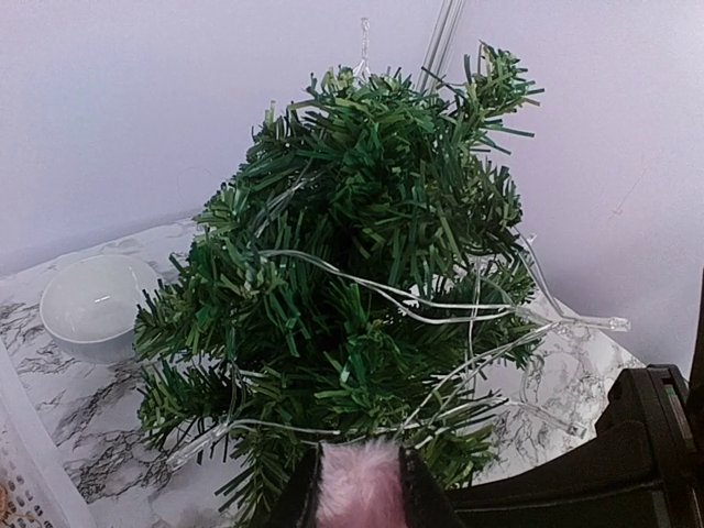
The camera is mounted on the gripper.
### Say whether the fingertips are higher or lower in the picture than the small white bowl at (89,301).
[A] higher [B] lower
B

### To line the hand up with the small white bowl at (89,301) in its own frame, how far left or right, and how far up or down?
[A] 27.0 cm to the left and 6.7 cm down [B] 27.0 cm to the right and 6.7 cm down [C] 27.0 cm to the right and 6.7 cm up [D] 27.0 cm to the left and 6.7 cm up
A

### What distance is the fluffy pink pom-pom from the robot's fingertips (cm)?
1.8 cm

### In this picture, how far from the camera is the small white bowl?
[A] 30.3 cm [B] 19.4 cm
A

